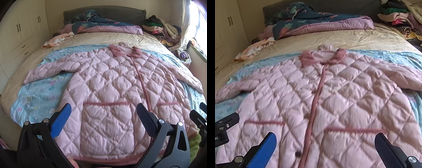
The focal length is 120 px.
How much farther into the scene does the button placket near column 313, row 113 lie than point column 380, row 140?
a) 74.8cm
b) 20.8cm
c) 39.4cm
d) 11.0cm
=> b
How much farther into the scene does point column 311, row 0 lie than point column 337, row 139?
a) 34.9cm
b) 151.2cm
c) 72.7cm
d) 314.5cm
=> b
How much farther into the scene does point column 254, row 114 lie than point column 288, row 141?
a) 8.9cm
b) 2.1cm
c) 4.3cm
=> a
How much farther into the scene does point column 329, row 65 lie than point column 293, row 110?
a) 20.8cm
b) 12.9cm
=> a
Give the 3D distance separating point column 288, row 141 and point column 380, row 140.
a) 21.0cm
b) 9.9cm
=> a
